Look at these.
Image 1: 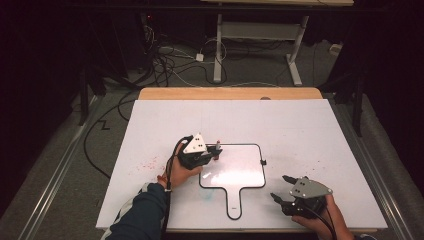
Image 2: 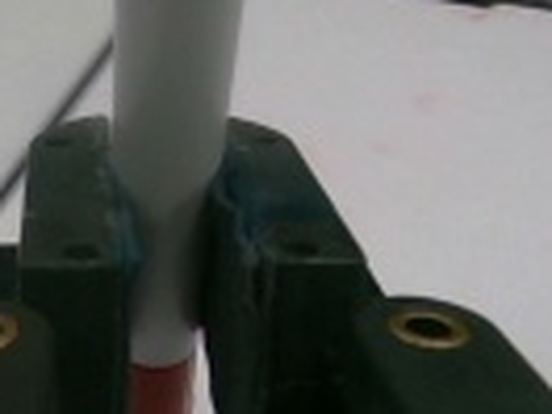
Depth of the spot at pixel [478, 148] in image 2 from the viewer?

19 cm

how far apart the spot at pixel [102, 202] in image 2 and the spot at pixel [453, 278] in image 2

9 cm

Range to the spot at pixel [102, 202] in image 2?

9 cm

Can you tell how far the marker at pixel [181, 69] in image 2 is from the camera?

9 cm

